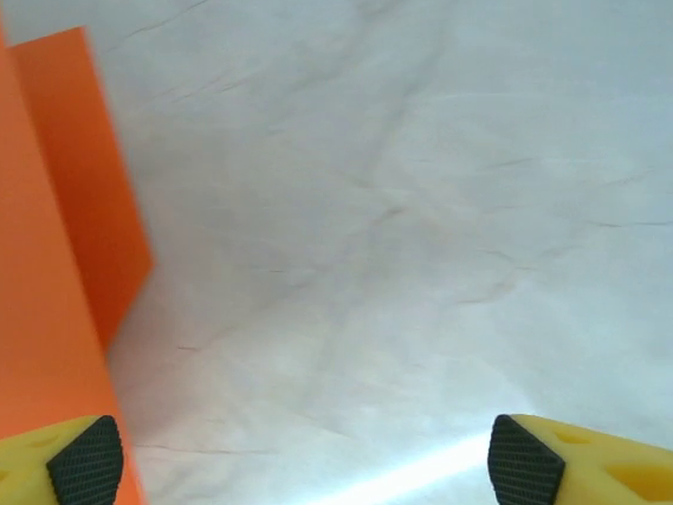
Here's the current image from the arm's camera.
Is the orange sheet near (60, 85) located at the right of the gripper, in this picture?
A: No B: Yes
=> A
What's the approach-axis offset to the orange sheet near (60, 85) from the fingertips?
A: 200mm B: 313mm C: 128mm D: 489mm
=> C
